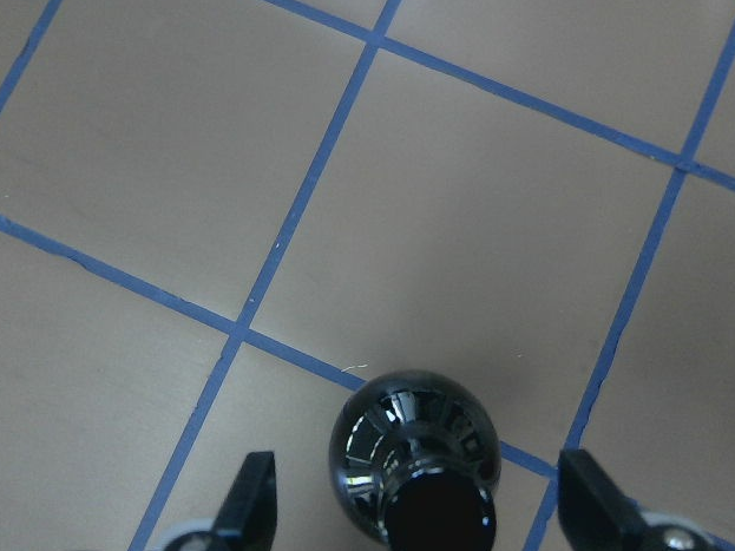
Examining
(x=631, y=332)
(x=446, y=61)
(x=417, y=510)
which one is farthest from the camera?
(x=446, y=61)

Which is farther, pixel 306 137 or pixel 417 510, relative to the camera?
pixel 306 137

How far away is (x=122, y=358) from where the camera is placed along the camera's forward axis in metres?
0.387

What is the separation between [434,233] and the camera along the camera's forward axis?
15.42 inches

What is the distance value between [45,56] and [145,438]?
298 mm

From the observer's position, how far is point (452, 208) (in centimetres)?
39.4

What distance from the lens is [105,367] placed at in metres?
0.387

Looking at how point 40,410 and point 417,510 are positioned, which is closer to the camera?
point 417,510

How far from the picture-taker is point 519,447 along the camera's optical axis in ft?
1.220

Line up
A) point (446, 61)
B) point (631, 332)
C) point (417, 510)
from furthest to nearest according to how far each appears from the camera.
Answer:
point (446, 61)
point (631, 332)
point (417, 510)

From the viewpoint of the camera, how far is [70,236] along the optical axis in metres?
0.399

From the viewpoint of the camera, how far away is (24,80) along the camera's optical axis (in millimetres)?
415

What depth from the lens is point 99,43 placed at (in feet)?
1.369

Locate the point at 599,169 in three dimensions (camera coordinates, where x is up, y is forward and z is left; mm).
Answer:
(77, 394, -169)

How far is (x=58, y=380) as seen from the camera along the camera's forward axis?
1.269ft

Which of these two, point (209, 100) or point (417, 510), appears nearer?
point (417, 510)

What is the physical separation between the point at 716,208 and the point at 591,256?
9.8 centimetres

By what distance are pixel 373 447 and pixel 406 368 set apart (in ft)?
0.544

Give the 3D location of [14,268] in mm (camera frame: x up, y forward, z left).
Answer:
(5, 398, 256)

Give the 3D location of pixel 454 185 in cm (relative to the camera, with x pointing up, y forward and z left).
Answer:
(6.5, 39.5, -6.3)

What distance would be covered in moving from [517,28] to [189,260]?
0.298 meters

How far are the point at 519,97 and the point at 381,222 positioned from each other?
13.9cm

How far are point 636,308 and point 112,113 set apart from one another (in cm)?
40.7
